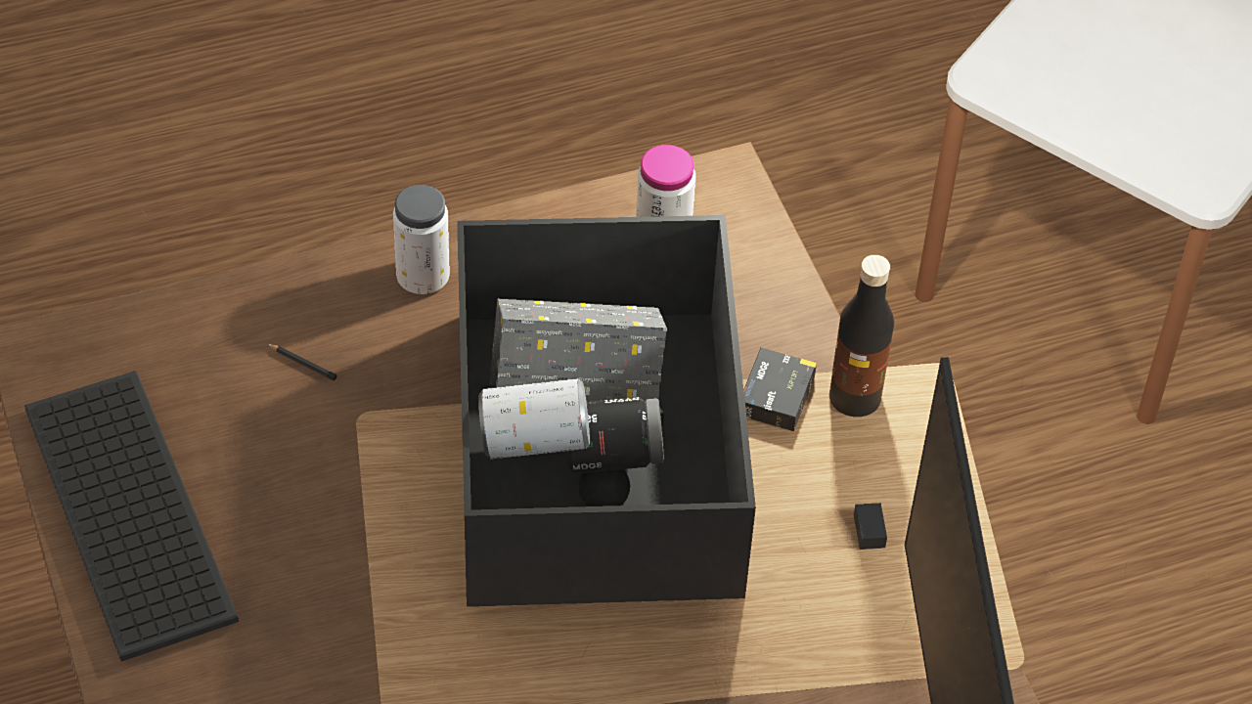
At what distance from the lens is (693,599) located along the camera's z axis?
2.992 m

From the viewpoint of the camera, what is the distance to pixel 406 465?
3.091 m

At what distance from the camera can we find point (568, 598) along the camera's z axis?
2.977 meters

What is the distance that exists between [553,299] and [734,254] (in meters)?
0.240

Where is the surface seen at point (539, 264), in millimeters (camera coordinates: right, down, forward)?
(-98, -99, 3148)

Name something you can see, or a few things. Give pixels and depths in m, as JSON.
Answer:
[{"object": "box", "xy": [778, 388], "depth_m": 3.140}, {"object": "jar", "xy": [620, 436], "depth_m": 2.970}]

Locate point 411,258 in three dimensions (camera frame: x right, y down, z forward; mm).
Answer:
(-246, -107, 3190)

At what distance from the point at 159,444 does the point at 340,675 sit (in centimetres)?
36.0

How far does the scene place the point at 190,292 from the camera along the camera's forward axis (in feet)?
10.615

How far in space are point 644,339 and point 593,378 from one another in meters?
0.070

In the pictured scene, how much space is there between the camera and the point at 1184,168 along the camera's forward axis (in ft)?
12.216

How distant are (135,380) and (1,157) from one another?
1.264m

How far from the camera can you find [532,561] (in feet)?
9.572

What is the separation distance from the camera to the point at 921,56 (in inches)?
176.46

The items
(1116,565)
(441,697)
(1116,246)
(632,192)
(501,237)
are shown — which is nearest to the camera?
(441,697)

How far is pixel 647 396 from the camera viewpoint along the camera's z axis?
10.002 feet

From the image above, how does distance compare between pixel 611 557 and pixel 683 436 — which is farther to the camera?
pixel 683 436

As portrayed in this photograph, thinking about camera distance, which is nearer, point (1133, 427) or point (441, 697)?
point (441, 697)
